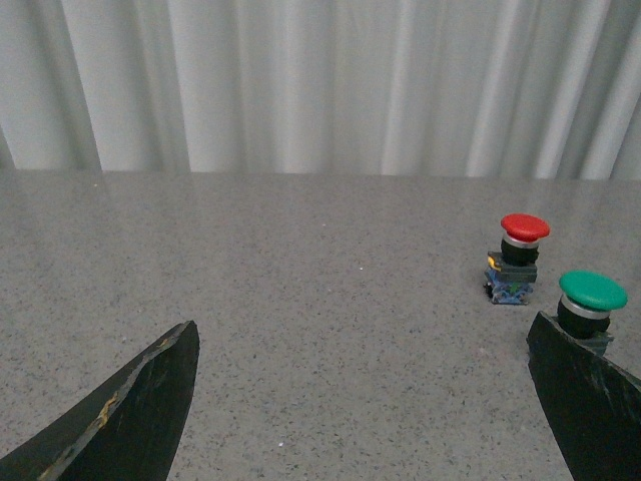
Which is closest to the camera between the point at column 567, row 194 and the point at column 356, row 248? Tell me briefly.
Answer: Should be the point at column 356, row 248.
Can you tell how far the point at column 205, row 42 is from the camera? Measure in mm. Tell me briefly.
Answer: 587 mm or so.
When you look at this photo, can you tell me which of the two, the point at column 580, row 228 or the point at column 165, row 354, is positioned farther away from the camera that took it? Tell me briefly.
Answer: the point at column 580, row 228
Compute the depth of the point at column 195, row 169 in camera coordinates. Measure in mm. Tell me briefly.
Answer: 671 mm.
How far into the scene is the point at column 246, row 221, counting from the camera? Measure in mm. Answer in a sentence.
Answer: It's roughly 511 mm from the lens.
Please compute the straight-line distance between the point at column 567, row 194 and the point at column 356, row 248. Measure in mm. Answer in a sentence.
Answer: It comes to 379 mm.
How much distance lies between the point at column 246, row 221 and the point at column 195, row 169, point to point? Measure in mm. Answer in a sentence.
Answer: I get 220 mm.
